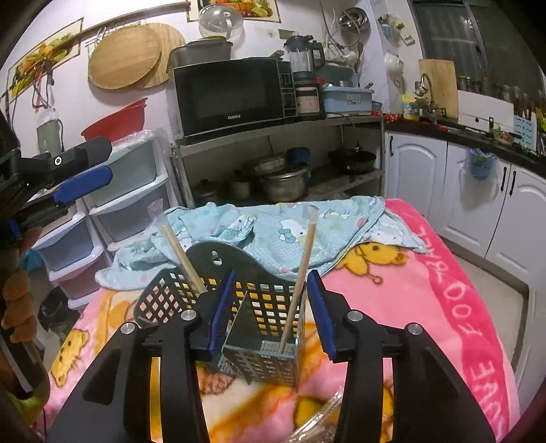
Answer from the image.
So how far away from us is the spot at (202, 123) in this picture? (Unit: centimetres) The depth is 61.3 centimetres.
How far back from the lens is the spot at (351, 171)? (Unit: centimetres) 112.9 centimetres.
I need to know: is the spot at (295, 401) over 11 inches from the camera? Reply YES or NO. NO
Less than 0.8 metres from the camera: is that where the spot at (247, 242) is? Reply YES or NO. YES
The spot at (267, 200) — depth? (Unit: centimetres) 96.0 centimetres from the camera.
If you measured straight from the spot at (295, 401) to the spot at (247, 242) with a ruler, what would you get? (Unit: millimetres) It comes to 306 millimetres.
